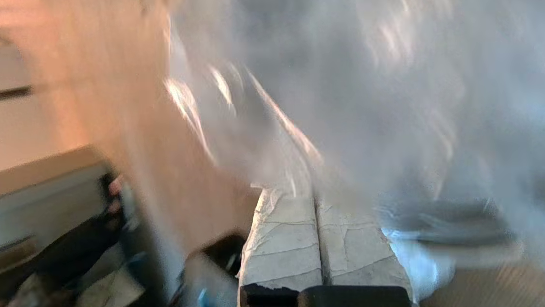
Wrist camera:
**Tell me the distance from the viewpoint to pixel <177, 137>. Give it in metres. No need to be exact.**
It's about 0.94 m away.

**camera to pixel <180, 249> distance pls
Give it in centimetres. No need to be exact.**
Estimated at 125 cm.

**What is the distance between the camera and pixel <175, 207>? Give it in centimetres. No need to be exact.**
114 cm.

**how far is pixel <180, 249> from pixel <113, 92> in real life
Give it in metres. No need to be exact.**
My estimate is 0.65 m.

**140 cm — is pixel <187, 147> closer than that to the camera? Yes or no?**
Yes

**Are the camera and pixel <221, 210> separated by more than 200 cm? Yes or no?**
No

